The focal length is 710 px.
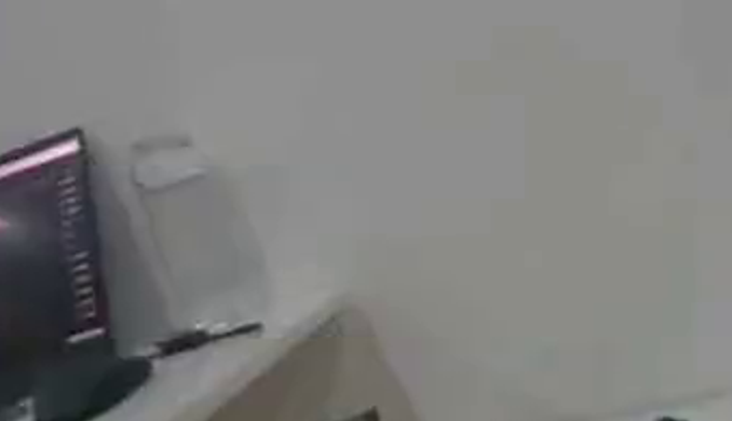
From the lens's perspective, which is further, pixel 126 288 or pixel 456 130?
pixel 126 288

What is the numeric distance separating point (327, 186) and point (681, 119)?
36.0cm

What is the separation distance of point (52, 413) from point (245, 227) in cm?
28.9

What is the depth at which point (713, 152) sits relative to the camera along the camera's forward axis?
62.1 cm

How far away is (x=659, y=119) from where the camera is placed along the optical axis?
633 millimetres

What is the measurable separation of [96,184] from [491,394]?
0.50 metres

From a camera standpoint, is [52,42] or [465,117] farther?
[52,42]

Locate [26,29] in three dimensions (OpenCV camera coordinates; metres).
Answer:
(-0.360, -0.195, 0.854)

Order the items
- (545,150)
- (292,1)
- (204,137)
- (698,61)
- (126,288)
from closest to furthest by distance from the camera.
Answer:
1. (698,61)
2. (545,150)
3. (292,1)
4. (204,137)
5. (126,288)

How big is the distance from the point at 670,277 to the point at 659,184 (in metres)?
0.09

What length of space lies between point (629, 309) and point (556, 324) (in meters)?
0.08

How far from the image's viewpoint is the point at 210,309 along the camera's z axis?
0.80 metres

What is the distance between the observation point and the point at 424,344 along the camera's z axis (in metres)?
0.76

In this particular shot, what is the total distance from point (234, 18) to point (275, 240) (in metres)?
0.23

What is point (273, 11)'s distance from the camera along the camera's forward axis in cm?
74.7

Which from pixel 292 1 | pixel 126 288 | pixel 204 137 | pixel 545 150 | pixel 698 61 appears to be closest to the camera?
pixel 698 61

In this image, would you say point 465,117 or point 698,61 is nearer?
point 698,61

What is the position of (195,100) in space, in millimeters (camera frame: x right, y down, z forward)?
(-174, -115, 797)

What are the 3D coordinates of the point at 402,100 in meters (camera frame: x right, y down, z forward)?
(0.039, -0.108, 0.716)

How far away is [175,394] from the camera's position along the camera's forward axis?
56.0 centimetres

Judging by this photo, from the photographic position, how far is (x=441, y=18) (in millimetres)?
688

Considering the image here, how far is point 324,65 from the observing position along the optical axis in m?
0.74

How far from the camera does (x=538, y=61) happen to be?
0.66m
